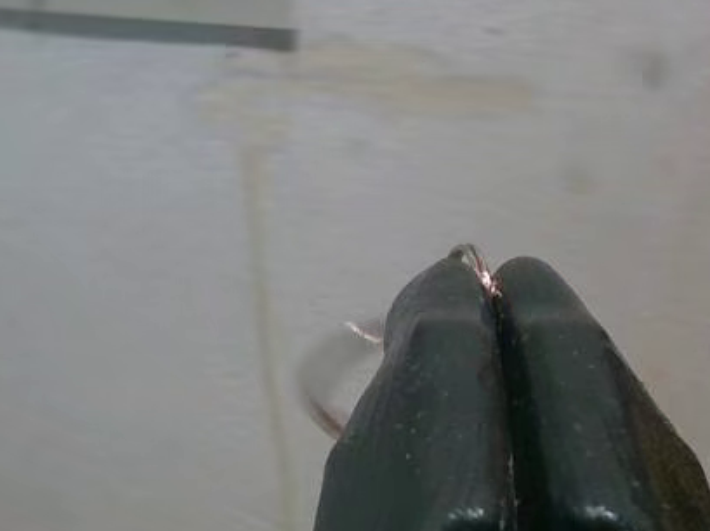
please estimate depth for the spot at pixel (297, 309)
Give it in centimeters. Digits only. 40.9
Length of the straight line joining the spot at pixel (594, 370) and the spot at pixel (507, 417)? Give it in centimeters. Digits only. 1.0
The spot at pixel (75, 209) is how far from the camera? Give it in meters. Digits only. 0.410
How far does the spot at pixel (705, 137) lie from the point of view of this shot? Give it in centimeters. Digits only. 31.0
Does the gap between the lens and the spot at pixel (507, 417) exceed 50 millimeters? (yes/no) Yes.
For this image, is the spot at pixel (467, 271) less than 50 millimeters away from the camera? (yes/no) No.
